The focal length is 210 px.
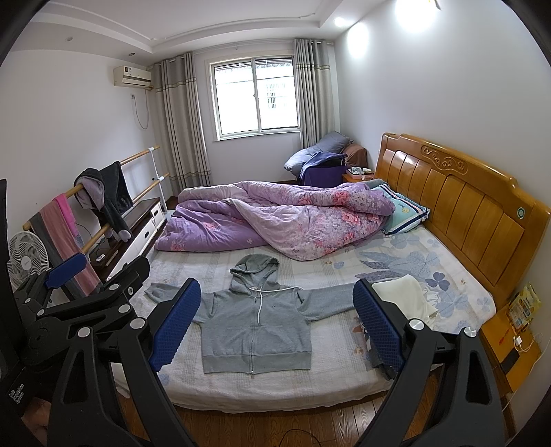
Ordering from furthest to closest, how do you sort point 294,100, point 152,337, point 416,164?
point 294,100
point 416,164
point 152,337

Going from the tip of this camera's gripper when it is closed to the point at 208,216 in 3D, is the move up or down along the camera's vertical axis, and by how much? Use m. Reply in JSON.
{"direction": "up", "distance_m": 0.098}

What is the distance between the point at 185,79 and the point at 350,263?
12.036 ft

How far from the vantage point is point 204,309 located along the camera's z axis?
90.8 cm

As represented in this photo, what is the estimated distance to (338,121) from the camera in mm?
3332

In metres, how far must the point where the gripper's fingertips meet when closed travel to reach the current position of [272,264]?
1.055

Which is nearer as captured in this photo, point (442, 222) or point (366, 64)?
point (442, 222)

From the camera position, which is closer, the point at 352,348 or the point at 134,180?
the point at 352,348

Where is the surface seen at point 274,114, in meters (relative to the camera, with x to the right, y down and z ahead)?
(-0.002, -1.923, 3.346)

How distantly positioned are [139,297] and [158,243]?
1.578ft

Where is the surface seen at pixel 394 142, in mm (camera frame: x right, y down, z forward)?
(1165, -803, 1716)

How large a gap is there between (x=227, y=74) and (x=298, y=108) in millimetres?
1419

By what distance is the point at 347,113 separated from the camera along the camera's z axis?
2928 mm

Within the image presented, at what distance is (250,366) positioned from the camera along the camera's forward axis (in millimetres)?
660

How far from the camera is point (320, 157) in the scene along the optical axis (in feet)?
8.631

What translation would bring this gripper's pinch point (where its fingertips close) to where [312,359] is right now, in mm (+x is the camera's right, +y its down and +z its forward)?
(140, 469, 538)

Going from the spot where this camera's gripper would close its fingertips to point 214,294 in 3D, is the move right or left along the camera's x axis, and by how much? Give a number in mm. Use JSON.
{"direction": "left", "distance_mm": 304}

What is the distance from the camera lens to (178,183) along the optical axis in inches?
138.82

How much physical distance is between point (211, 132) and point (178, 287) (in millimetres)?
3041

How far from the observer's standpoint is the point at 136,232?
78.16 inches

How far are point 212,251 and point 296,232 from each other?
0.545 metres

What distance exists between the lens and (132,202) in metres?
1.903

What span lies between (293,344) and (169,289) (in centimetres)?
72.0

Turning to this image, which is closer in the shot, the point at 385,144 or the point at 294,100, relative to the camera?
the point at 385,144

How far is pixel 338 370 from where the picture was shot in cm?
61.2

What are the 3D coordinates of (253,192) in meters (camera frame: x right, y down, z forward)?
(-0.188, -0.281, 1.813)

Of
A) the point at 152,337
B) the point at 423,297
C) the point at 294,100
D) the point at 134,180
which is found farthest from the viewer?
the point at 294,100
